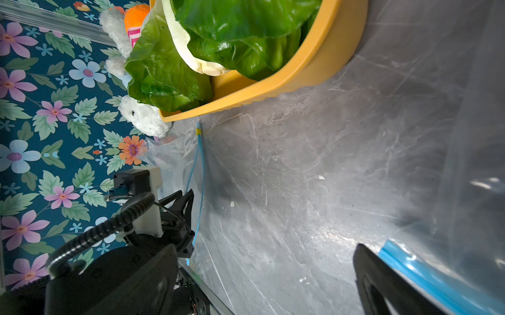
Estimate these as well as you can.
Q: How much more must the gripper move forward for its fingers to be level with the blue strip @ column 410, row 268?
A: About 1.4 cm along the axis.
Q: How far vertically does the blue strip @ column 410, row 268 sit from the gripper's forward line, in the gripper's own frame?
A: Nudge it 3.3 cm down.
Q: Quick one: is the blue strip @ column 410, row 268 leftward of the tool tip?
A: No
